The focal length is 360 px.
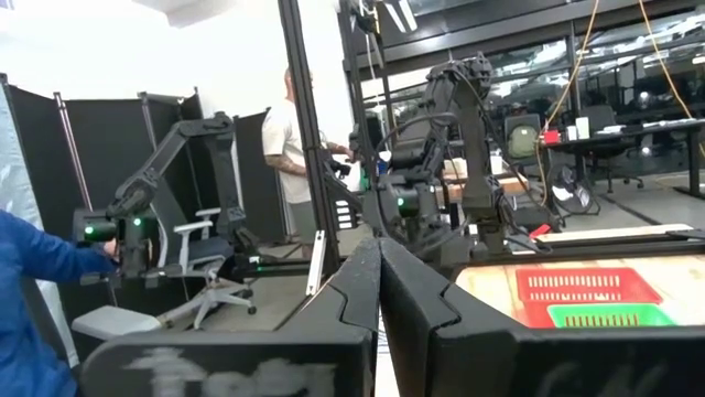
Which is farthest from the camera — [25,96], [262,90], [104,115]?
[262,90]

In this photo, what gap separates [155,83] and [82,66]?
66.0 cm

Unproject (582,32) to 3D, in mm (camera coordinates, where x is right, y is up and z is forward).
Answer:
(2553, 1812, 3932)

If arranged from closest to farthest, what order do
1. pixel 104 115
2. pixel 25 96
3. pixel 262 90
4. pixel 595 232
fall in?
pixel 595 232 < pixel 25 96 < pixel 104 115 < pixel 262 90

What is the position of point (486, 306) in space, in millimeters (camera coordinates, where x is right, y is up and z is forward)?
(25, -20, 66)

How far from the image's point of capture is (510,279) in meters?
0.660

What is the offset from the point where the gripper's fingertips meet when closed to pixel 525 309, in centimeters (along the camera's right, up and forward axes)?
(23.3, -13.8, 38.9)

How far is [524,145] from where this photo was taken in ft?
12.372

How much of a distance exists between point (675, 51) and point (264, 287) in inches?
192.28

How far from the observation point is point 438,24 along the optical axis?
13.838ft

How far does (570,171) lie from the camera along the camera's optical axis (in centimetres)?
371.7

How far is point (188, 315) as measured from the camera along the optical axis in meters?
3.000

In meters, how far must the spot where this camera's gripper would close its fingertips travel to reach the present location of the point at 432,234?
0.445

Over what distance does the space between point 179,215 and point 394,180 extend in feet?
8.852

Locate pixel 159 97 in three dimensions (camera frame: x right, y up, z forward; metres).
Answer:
(-1.795, 0.923, 3.334)

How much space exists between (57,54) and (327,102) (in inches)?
87.59

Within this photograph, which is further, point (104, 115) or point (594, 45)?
point (594, 45)

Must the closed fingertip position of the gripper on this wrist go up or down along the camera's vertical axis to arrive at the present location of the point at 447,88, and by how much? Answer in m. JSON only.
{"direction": "up", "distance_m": 0.203}

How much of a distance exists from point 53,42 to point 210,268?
210.3 centimetres

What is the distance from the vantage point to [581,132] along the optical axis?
3.720 metres

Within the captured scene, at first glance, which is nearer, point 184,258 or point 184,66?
point 184,258

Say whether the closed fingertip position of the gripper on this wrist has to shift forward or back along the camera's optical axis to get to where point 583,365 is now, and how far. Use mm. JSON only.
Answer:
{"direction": "back", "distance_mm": 73}

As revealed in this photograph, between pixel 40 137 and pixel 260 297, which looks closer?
pixel 40 137

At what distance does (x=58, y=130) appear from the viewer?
239.7 cm

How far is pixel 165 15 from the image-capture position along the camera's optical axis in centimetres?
369.4

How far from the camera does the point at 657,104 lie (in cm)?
387.0

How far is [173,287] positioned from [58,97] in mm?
1671
